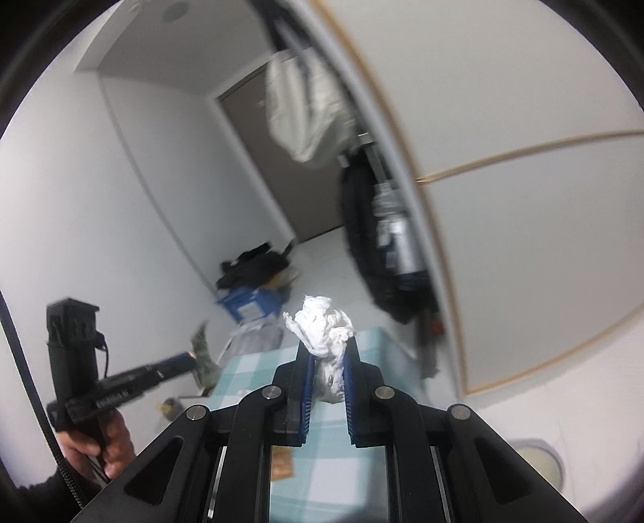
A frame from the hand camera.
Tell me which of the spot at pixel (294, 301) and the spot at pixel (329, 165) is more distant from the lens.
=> The spot at pixel (329, 165).
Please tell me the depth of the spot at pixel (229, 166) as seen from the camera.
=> Roughly 6.8 ft.
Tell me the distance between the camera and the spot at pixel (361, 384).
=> Roughly 0.3 ft.
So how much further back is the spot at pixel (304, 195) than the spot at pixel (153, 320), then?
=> Roughly 4.8 ft.
